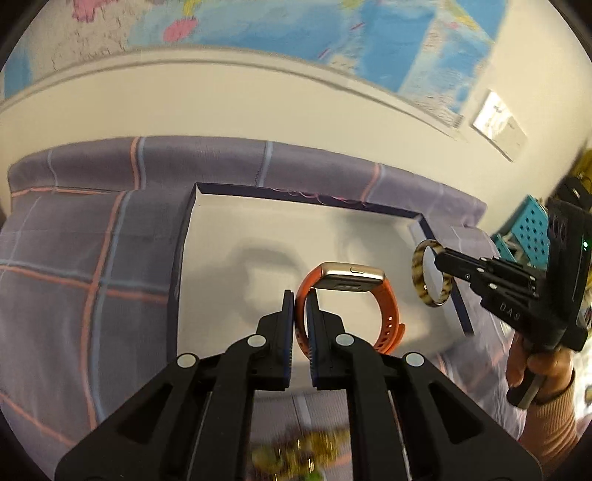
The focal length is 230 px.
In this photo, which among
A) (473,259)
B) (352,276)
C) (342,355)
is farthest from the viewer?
(473,259)

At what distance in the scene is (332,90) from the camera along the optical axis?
0.756 feet

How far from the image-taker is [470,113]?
0.26 metres

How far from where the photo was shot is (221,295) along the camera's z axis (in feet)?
0.57

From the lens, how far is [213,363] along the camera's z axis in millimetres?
68

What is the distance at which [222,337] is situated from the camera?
0.505 ft

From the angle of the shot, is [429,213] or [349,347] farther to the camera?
[429,213]

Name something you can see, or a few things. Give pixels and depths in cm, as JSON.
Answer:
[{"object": "box", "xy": [188, 251], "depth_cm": 18.6}, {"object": "orange watch", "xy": [346, 308], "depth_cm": 20.2}]

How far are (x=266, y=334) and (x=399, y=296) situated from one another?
194 millimetres

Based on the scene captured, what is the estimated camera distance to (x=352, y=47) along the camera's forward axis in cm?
18.5

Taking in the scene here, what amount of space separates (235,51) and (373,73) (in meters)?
0.16

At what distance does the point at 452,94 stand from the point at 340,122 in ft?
0.65

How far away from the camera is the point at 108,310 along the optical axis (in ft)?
0.43

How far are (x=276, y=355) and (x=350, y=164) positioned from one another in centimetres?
28.6

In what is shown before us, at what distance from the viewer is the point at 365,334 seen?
0.19 metres

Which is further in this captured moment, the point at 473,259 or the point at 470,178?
the point at 470,178

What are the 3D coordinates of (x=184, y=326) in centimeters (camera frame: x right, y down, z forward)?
(-8.6, 6.6, 14.8)

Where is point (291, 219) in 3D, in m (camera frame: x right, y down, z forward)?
(-0.007, -0.020, 0.245)
